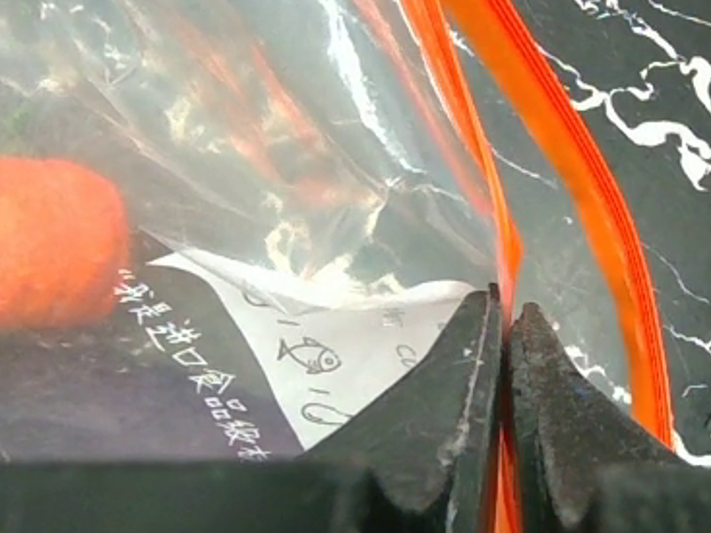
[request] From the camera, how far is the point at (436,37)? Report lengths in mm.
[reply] 148
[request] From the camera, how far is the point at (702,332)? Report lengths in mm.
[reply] 369
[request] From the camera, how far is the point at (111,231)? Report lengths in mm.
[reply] 334
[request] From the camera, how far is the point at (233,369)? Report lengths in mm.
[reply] 325
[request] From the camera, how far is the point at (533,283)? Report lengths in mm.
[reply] 359
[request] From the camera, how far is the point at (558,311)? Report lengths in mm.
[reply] 359
